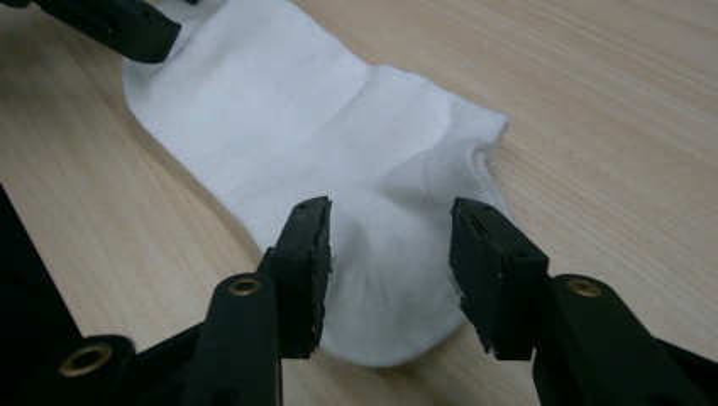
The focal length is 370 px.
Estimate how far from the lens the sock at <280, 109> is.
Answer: That's 14.2 centimeters.
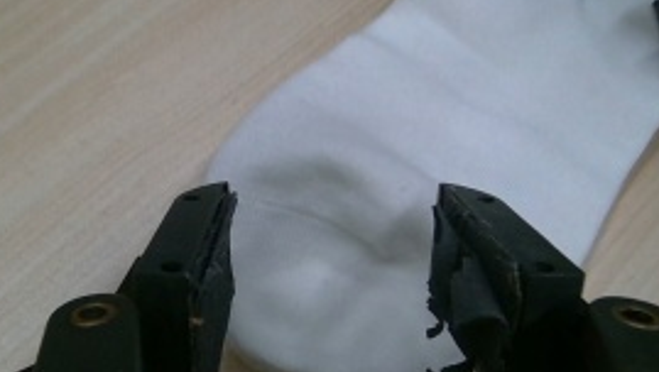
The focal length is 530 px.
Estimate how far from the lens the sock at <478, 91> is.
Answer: That's 14.3 centimeters.
